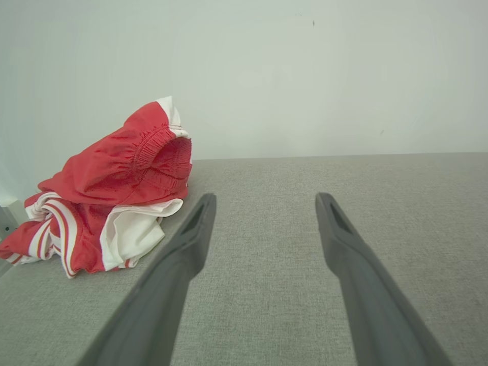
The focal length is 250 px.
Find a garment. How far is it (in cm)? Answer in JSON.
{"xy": [130, 172], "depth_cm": 26.6}
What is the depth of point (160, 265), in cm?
7.1
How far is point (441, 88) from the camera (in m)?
0.565
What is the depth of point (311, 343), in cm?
18.6
